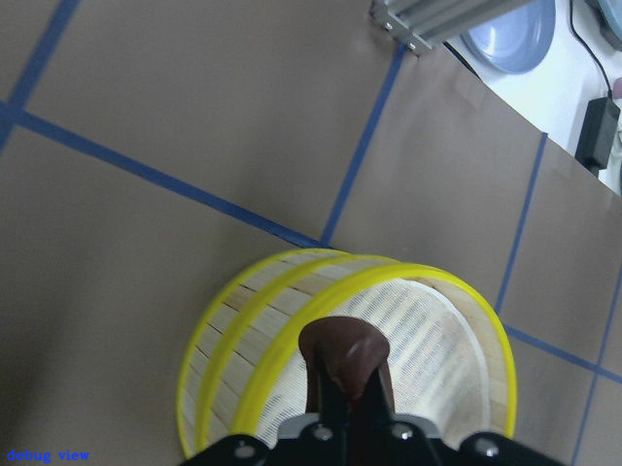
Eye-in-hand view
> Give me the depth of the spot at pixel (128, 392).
318 millimetres
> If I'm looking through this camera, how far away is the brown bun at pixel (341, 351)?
148 millimetres
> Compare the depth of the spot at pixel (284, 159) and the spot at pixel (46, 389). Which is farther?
The spot at pixel (284, 159)
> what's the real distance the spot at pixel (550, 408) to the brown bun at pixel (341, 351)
538 millimetres
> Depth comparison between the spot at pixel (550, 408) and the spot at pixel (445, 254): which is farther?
The spot at pixel (550, 408)
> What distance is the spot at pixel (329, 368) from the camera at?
145 millimetres
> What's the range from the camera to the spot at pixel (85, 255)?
302 millimetres
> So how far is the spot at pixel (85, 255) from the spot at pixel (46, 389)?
90 millimetres
